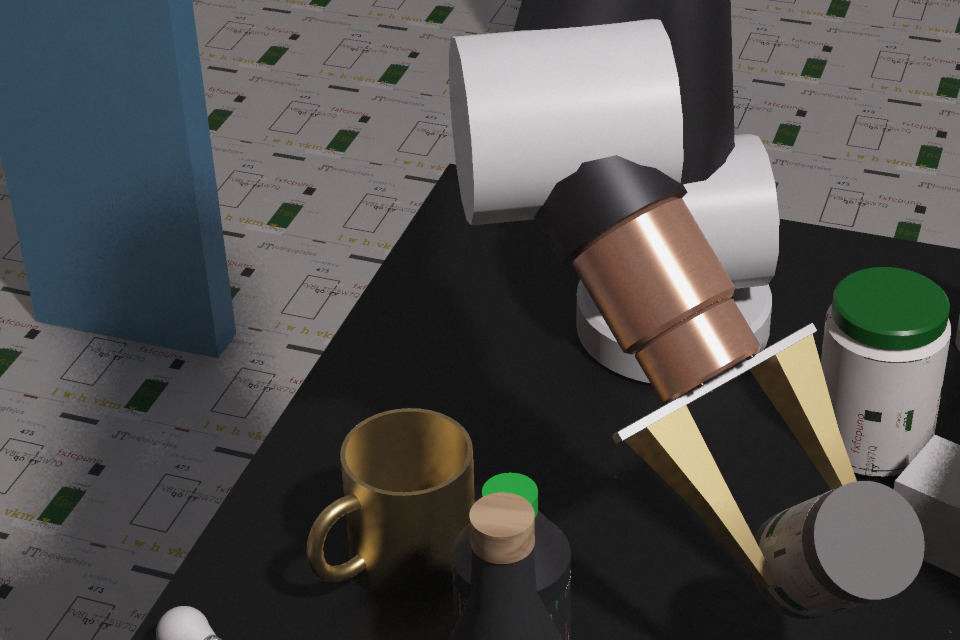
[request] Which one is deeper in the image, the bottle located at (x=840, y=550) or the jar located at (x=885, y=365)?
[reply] The jar
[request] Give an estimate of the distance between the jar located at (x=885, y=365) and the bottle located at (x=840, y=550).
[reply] 0.23 m
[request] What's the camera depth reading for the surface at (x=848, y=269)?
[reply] 1.38 m
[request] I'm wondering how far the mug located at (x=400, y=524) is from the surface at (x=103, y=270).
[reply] 1.60 m
